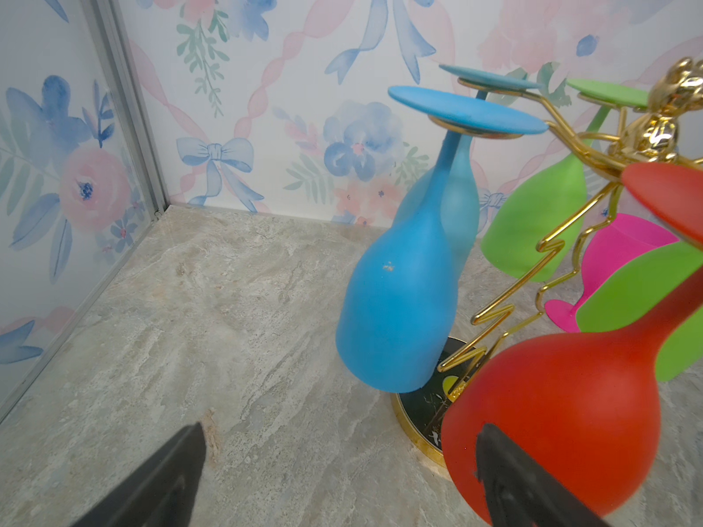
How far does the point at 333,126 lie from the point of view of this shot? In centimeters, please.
54.1 centimeters

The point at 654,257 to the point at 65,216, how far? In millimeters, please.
669 millimeters

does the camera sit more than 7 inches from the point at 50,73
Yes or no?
yes

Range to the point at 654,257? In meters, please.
0.258 meters

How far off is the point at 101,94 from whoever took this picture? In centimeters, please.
44.7 centimeters

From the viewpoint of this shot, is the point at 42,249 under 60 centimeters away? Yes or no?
yes

